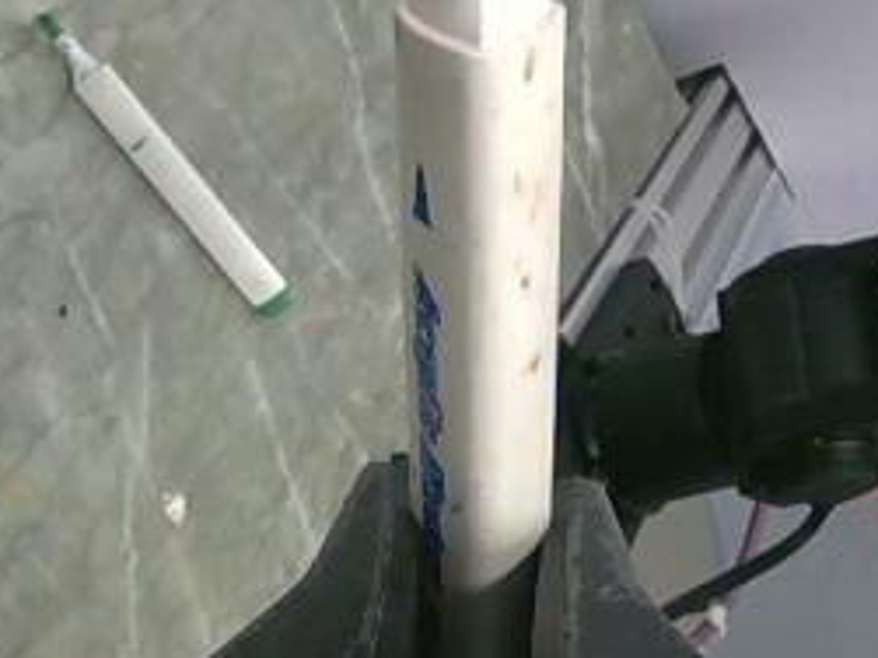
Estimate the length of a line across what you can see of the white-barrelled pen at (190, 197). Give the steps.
Real size ~ 11.2 cm
Edges: (40, 15), (282, 310)
Size in the image = sqrt((282 - 40)**2 + (310 - 15)**2) = 382 px
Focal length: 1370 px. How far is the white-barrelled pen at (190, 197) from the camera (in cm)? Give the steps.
Depth = focal length * real size / size in the image = 1370 * 11.2 / 382 = 40.2 cm
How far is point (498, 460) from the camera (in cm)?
11.2
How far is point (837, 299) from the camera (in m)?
0.479
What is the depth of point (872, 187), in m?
0.792
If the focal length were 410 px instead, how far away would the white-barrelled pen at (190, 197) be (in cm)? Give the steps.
Depth = focal length * real size / size in the image = 410 * 11.2 / 382 = 12.0 cm
